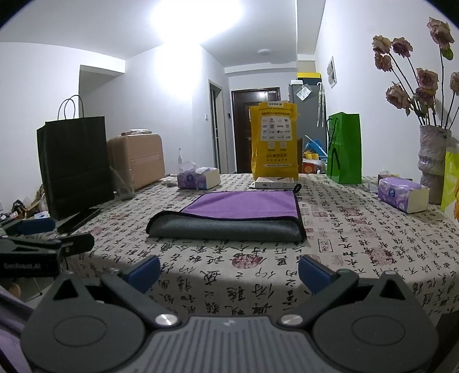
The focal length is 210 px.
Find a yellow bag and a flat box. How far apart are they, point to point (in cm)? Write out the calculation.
Yellow bag: at (274, 141), depth: about 75.4 cm
Flat box: at (275, 182), depth: about 69.5 cm
Gap across the image: about 16.4 cm
Depth gap = 75.4 - 69.5 = 5.9 cm
Total distance = sqrt(gap across the image^2 + depth gap^2) = sqrt(16.4^2 + 5.9^2) = 17.4 cm
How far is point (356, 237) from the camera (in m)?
0.331
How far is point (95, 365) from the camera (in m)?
0.032
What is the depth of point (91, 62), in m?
2.281
